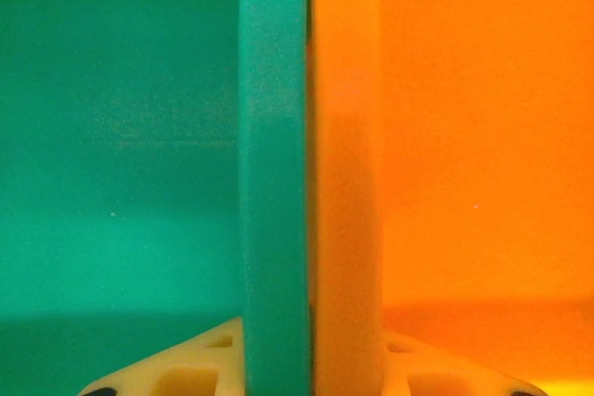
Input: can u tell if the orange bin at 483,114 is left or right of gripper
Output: right
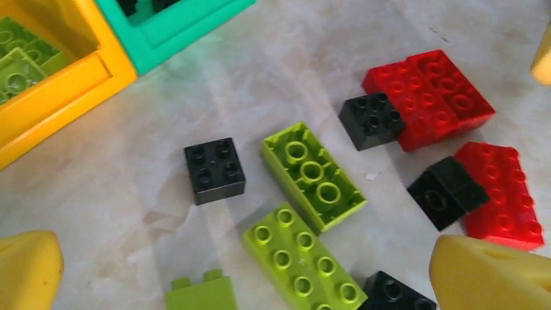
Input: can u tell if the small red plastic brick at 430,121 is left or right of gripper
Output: right
